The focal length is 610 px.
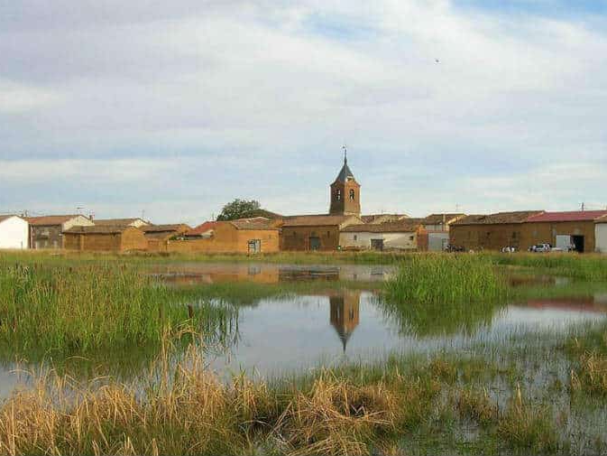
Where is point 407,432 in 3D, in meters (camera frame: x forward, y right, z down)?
(6.76, 1.15, 2.26)

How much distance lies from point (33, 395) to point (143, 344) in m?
5.56

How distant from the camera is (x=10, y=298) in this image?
48.1 ft

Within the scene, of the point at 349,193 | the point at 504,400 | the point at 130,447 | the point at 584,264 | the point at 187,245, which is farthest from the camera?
the point at 349,193

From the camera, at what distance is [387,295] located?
20.8 metres

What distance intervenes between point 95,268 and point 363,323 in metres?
6.93

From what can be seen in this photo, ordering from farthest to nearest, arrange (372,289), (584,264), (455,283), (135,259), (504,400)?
(135,259) → (584,264) → (372,289) → (455,283) → (504,400)

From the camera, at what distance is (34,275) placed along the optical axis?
17129 millimetres

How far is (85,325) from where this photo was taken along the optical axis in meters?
11.7

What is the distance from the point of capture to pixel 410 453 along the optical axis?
6.13 metres

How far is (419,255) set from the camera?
2353 centimetres

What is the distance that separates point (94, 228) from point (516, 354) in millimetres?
61564

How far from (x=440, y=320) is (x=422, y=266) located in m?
5.72

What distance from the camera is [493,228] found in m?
53.3

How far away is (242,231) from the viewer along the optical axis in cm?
5771

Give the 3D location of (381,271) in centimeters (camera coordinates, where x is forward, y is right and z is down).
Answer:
(3498, 449, 247)

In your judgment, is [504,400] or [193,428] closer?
[193,428]

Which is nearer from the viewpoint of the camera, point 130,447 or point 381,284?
point 130,447

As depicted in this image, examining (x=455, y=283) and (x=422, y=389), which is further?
(x=455, y=283)

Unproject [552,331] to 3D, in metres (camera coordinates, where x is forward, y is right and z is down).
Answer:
(13.21, 5.43, 2.26)

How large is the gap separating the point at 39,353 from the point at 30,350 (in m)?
0.38

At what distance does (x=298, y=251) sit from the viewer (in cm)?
6072

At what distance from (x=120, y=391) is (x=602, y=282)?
25.2m
